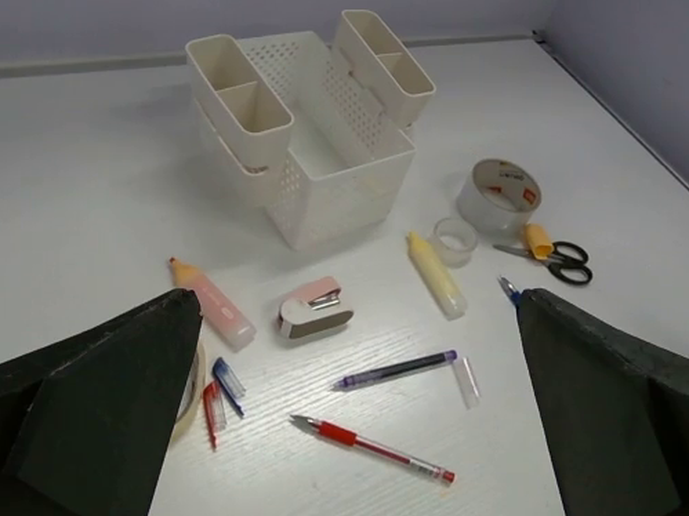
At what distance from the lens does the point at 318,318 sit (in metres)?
0.456

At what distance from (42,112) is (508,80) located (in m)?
0.631

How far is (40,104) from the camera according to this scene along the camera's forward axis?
0.567 meters

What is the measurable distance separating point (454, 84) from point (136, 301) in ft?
1.773

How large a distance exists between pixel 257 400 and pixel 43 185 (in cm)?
28.3

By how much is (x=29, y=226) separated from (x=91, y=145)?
0.368 feet

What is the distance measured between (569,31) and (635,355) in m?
0.998

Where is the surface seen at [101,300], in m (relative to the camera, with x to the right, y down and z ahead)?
(-0.196, 0.034, 0.450)

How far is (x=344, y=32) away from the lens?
0.533m

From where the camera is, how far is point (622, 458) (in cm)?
8.6

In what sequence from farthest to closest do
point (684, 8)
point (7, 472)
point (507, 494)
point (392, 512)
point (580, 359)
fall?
point (684, 8) > point (507, 494) > point (392, 512) > point (580, 359) > point (7, 472)

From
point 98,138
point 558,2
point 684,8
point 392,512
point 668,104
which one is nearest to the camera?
point 392,512

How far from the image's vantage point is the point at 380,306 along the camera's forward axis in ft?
1.666

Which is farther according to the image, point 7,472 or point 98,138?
point 98,138

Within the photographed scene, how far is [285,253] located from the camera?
52.0 cm

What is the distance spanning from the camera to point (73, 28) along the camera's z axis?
612 mm

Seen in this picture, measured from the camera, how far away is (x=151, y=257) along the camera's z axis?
484mm

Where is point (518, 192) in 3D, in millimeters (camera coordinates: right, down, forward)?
(200, -75, 608)

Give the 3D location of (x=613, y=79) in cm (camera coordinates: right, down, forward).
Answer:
(45.4, -30.1, 87.0)

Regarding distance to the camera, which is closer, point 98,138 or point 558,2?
point 98,138

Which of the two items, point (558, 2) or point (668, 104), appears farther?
point (558, 2)

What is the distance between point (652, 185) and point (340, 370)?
55.4 centimetres

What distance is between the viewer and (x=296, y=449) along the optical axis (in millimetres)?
413
